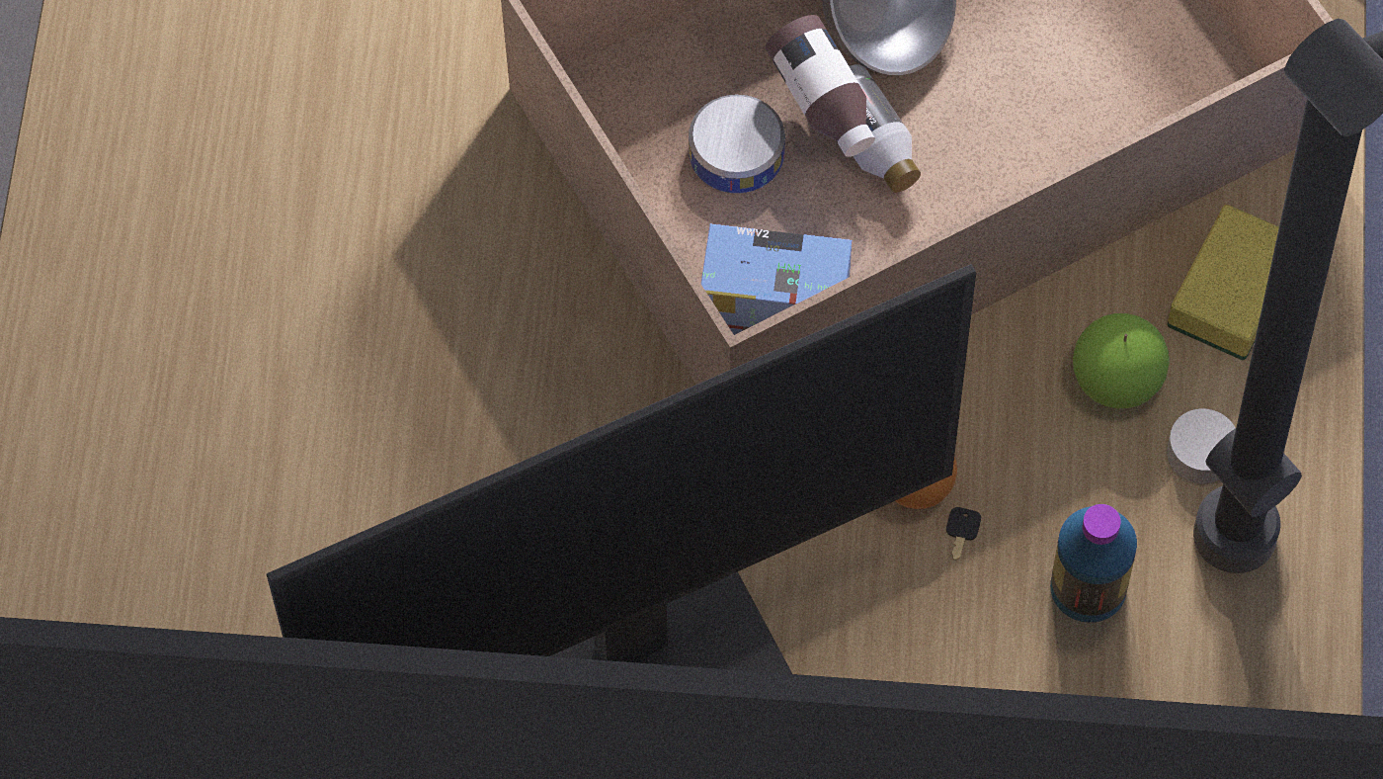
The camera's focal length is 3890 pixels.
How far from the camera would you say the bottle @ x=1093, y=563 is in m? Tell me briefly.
Its depth is about 3.16 m.

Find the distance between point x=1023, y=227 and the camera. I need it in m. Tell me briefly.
It's about 3.28 m away.

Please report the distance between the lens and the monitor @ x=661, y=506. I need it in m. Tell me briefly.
Estimated at 2.96 m.

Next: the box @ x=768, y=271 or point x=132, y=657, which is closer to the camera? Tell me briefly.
Point x=132, y=657, I think.

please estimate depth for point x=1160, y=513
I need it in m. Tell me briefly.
Estimated at 3.29 m.

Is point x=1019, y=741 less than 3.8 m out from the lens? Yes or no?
Yes.

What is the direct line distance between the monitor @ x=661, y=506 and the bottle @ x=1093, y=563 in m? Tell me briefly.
My estimate is 0.41 m.

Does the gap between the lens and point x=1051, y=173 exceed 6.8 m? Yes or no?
No.

